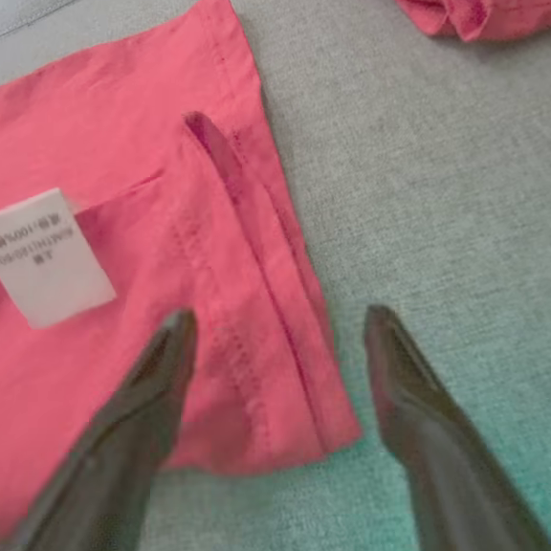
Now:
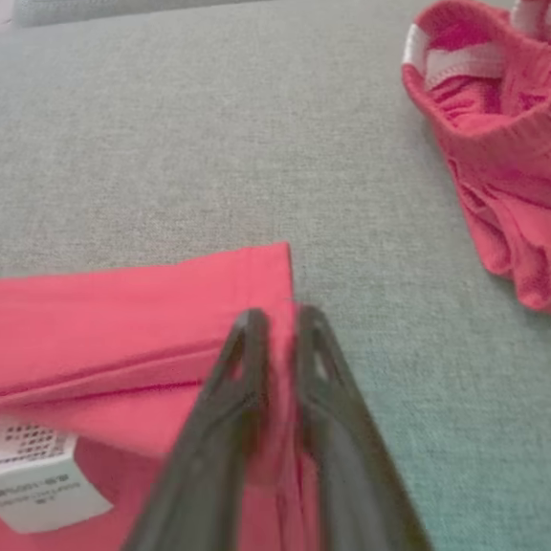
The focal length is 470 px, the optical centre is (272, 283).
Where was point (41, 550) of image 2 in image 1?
[73, 357]
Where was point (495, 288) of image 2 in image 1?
[443, 48]
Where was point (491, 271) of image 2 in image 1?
[434, 34]
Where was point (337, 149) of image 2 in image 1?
[273, 6]
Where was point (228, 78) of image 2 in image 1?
out of view
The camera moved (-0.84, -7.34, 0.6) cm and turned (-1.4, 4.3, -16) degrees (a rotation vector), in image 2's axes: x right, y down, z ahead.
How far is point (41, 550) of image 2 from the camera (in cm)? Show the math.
Same point in image 1: (73, 357)
Lens distortion: small
Corrected for the turn = (73, 357) rotated by (1.4, -4.3, 16) degrees = (19, 283)
Disparity in y = 283 - 550 = -267 px
Pixels from centre = 283 - 283 = 0 px
Depth = (focal length × move down - pixels from centre × move ahead) / disparity = (470 × (-7.34) - 0 × 0.6) / (-267) = (-3449.8 - 0) / (-267) = -3449.8 / (-267) = 12.9 cm
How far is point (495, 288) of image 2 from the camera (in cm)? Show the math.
Same point in image 1: (443, 48)
Lens distortion: small
Corrected for the turn = (443, 48) rotated by (1.4, -4.3, 16) degrees = (464, 91)
Disparity in y = 91 - 288 = -197 px
Pixels from centre = 91 - 283 = -192 px
Depth = (focal length × move down - pixels from centre × move ahead) / disparity = (470 × (-7.34) - (-192) × 0.6) / (-197) = (-3449.8 - (-115.2)) / (-197) = -3334.6 / (-197) = 16.9 cm
